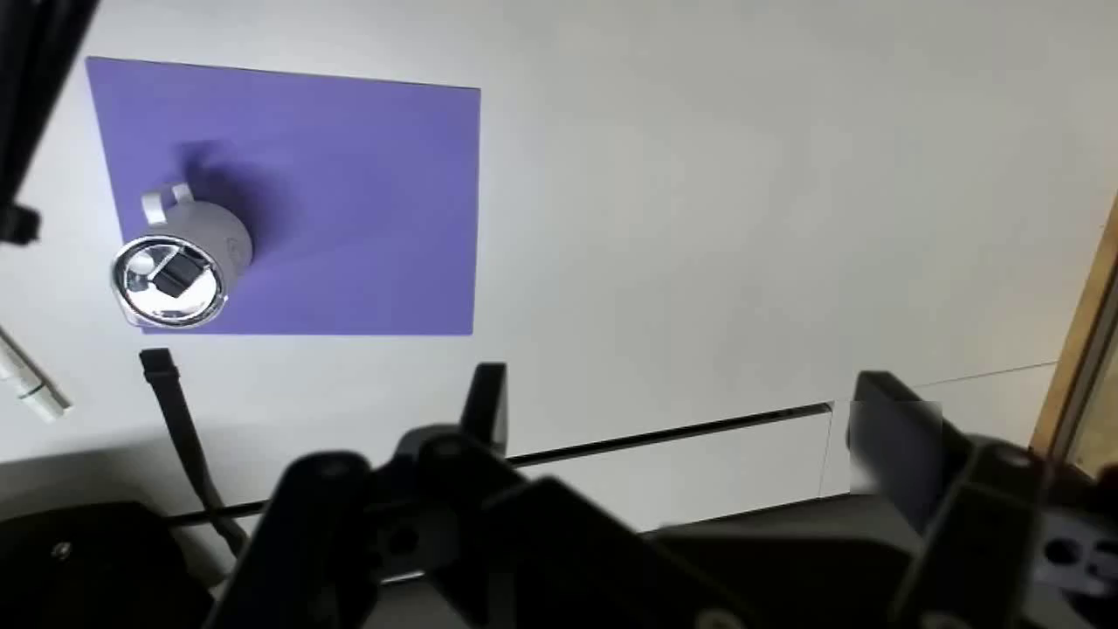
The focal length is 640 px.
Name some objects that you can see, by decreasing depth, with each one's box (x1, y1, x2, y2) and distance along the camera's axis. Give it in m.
black strap: [140, 349, 247, 556], 0.665 m
white marker: [0, 334, 66, 423], 0.631 m
purple paper sheet: [86, 58, 480, 335], 0.619 m
white mug: [112, 183, 252, 328], 0.523 m

